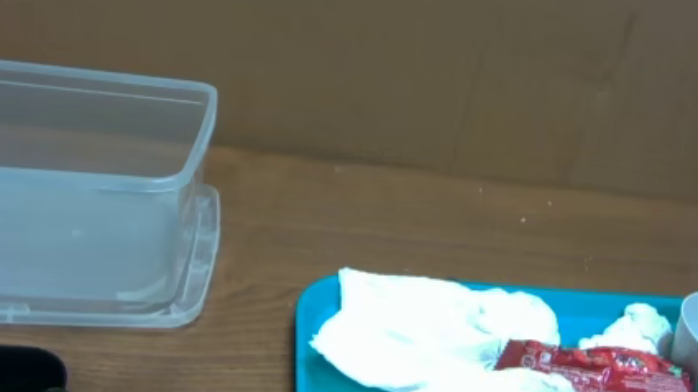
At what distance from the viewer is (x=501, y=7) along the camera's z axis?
557 mm

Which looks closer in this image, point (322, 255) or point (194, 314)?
point (194, 314)

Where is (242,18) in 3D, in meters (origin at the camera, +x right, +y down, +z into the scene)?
(-0.109, -0.179, 0.551)

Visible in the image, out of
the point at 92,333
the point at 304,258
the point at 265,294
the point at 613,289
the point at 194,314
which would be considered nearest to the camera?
the point at 92,333

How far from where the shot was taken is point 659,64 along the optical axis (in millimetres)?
594

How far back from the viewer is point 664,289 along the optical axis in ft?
1.568

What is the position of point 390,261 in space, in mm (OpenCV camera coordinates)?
(34, 56, 450)

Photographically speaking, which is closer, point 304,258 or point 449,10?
point 304,258

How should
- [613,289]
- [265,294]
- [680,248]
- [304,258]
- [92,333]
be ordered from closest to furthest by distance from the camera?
[92,333] < [265,294] < [304,258] < [613,289] < [680,248]

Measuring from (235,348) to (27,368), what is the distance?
119 mm

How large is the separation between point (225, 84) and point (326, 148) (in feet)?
0.430

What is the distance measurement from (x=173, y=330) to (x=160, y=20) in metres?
0.349

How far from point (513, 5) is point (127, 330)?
0.472 metres

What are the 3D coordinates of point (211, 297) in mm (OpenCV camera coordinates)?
(-98, 72, 371)

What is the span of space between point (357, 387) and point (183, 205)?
0.498ft

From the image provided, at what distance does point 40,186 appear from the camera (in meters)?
0.293

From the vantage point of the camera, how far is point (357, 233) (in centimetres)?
48.1

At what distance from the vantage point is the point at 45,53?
0.560m

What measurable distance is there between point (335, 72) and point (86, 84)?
0.254 meters

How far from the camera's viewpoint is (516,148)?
631mm

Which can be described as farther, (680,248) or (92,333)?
(680,248)

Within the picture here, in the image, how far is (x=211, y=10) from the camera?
0.546 m

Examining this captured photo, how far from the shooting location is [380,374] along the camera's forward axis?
29.7 cm
